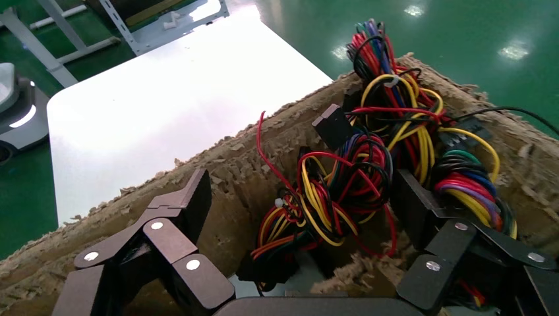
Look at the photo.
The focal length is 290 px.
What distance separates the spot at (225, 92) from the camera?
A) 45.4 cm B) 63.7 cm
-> B)
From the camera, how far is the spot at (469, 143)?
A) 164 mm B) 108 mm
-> A)
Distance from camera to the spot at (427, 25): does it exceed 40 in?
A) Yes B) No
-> A)
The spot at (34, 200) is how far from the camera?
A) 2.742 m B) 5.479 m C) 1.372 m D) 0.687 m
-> C)
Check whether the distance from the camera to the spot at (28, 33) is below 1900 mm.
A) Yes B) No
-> A)
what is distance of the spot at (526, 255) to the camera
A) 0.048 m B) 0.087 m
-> B)
